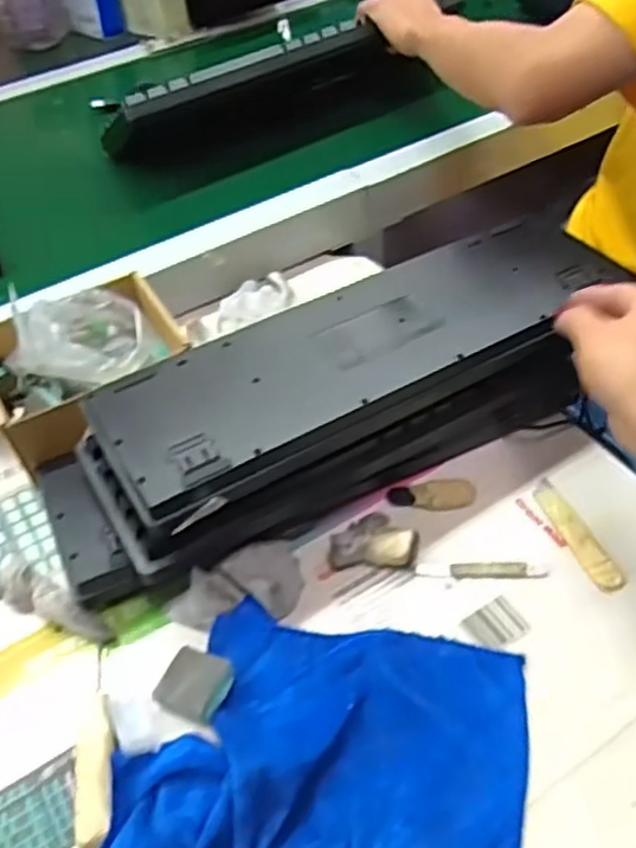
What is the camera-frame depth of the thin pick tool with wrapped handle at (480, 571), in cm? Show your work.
Edge pixels: (412, 571), (547, 569)
True span across the line of sight ≈ 9.9 cm
Span in the image = sqrt((547 - 412)^2 + (571 - 569)^2) = 135 px
Focal length ≈ 770 px
Distance from the camera = focal length * true span / span in the image = 770 * 9.9 / 135 = 56.5 cm
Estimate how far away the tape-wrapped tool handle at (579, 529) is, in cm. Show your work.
Edge pixels: (536, 484), (617, 590)
True span across the line of sight ≈ 10.1 cm
Span in the image = sqrt((617 - 536)^2 + (590 - 484)^2) = 133 px
Distance from the camera = focal length * true span / span in the image = 770 * 10.1 / 133 = 58.5 cm
